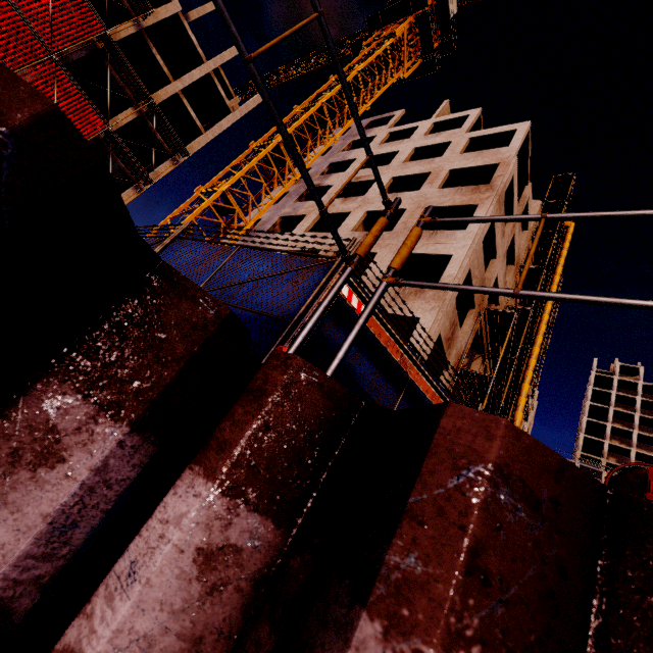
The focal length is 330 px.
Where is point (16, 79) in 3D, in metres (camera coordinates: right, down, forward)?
(-0.50, -0.40, 0.53)

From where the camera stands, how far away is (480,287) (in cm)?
138

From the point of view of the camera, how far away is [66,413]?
0.69 metres

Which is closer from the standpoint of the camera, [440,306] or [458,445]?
[458,445]

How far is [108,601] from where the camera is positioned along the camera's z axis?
2.09 feet

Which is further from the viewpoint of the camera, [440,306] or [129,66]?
[129,66]

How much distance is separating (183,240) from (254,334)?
3474mm

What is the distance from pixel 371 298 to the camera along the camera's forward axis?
1587mm

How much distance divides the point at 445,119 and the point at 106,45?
80.3 ft

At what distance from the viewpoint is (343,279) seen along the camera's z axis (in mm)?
1709

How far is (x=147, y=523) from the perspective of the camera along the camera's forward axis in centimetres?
72

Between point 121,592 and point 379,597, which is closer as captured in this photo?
point 379,597

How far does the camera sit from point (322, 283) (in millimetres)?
4039

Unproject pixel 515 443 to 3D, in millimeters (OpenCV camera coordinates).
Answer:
(324, 200, 558)

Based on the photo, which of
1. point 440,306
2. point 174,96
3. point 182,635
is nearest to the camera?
point 182,635

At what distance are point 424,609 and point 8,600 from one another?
745 mm

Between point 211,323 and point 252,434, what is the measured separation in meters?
0.30

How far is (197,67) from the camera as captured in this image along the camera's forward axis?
27.3m

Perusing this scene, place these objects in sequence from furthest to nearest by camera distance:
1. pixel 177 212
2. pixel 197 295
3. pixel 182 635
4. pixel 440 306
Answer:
pixel 177 212 > pixel 440 306 > pixel 197 295 > pixel 182 635

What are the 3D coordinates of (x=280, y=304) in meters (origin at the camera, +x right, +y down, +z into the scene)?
(-0.59, -0.28, 4.17)

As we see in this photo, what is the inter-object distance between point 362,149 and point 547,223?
56.8 ft

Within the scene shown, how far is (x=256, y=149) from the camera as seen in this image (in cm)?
1977

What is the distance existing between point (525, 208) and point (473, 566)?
28739mm
